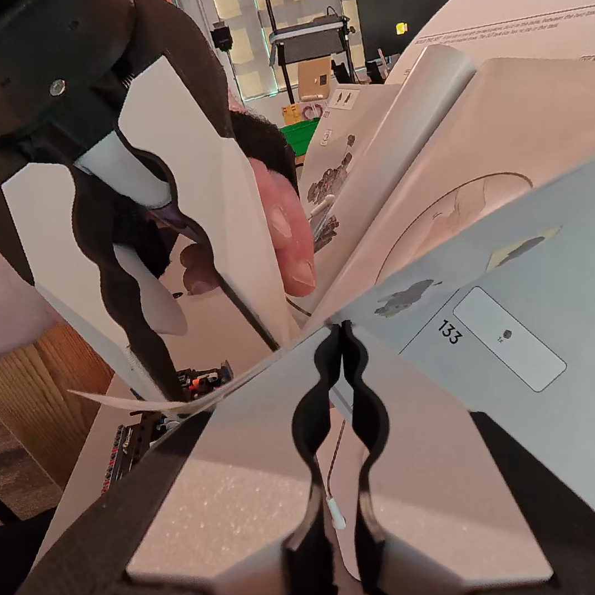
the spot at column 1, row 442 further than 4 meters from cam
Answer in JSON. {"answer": false}
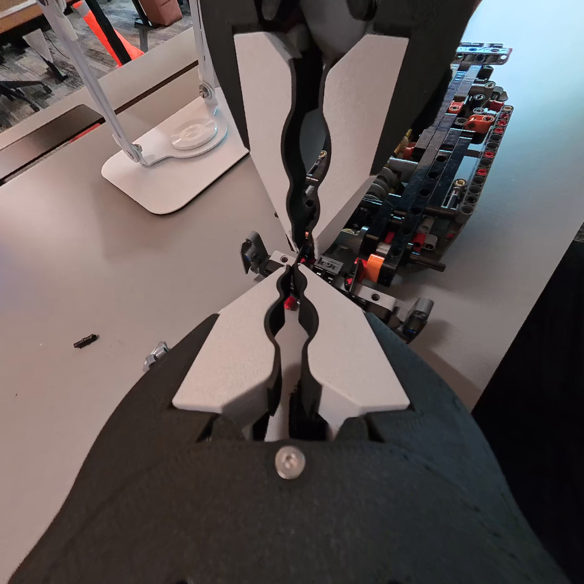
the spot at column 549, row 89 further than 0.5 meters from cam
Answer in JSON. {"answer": false}
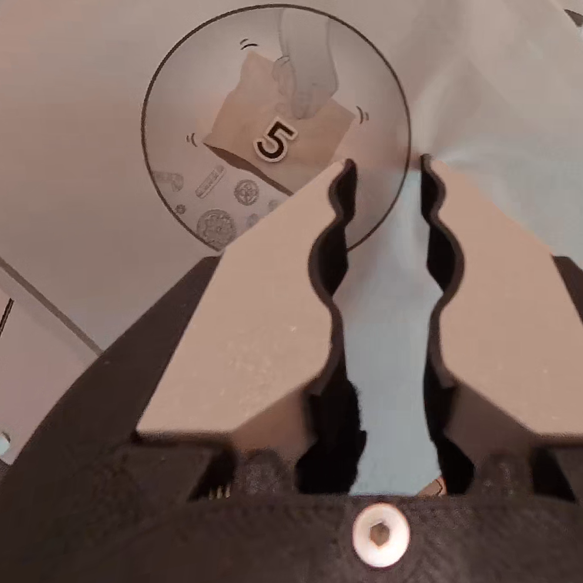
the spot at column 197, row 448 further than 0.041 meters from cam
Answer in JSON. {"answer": true}
